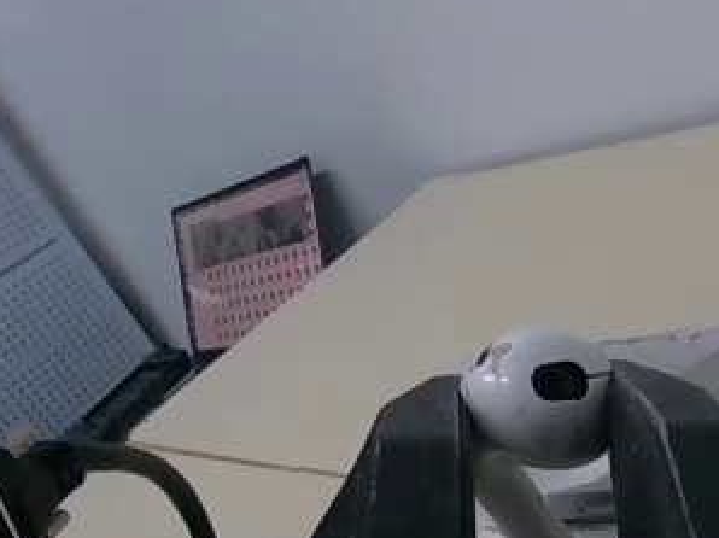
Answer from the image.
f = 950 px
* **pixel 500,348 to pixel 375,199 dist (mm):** 872
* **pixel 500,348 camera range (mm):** 98
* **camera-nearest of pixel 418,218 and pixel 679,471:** pixel 679,471
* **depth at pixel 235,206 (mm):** 1118
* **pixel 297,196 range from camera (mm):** 1004
